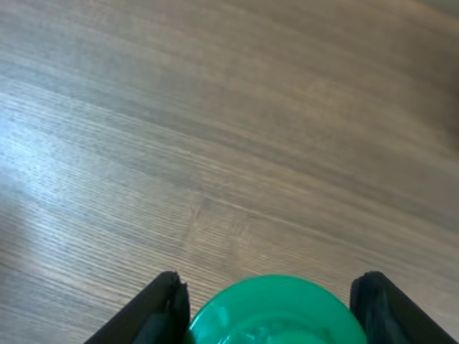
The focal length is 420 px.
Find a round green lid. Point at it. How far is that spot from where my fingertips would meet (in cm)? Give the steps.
Where the fingertips would meet: pixel (269, 296), depth ≈ 9.5 cm
Round green lid: pixel (276, 329), depth ≈ 8.7 cm
Ahead = object depth - fingertip depth = 8.7 - 9.5 = -0.8 cm
Right of the fingertips ≈ 0.2 cm
Down from the fingertips ≈ 0.4 cm
Total distance = sqrt(ahead^2 + right^2 + down^2) = sqrt((-0.8)^2 + 0.2^2 + 0.4^2) = 0.9 cm
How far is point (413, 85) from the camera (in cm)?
41.2
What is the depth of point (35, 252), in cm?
30.2
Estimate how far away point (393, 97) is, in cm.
40.2
